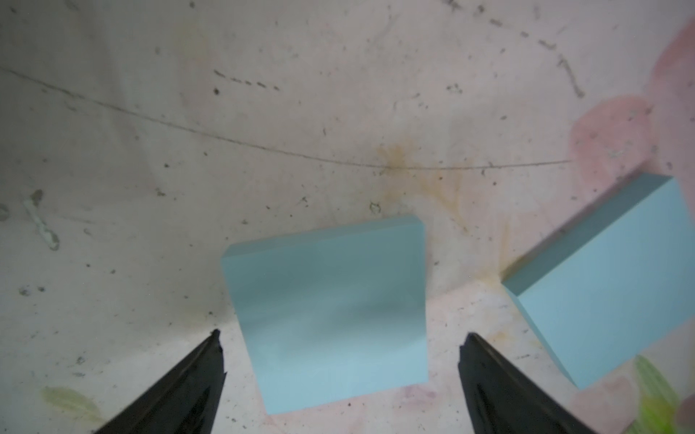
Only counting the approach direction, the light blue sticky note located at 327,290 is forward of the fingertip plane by 0.011 metres.
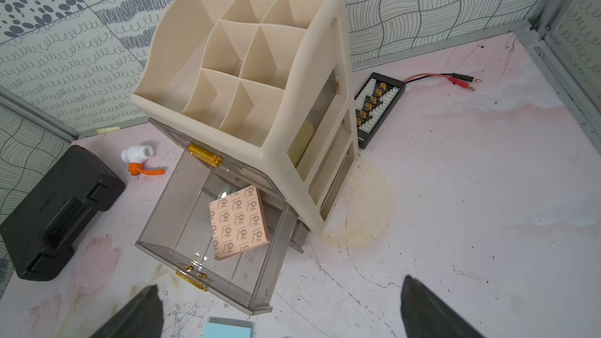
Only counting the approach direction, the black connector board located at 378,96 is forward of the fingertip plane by 0.405 metres.
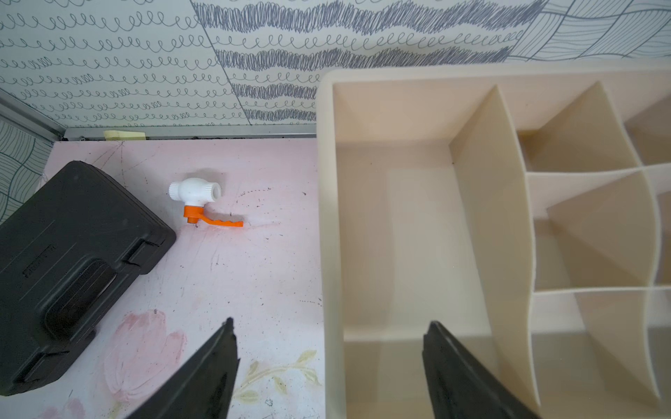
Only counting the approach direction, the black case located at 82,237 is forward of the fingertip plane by 0.201 metres.
